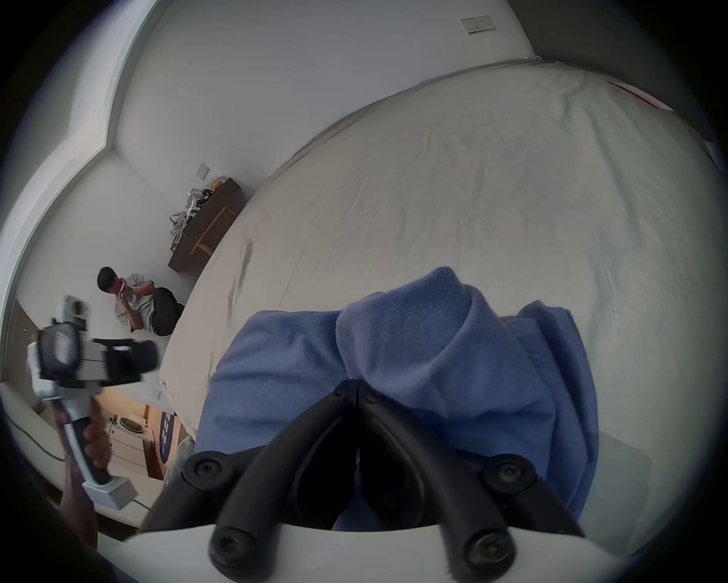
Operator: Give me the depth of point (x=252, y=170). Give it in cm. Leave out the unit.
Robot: 133.1
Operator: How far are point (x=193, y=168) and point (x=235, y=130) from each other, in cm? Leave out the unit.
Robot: 62.4
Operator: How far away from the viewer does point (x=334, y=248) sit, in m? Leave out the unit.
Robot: 0.240
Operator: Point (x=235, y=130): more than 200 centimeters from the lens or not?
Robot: No.
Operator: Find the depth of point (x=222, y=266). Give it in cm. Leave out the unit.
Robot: 58.8
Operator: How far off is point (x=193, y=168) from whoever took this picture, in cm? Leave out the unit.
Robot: 126.9
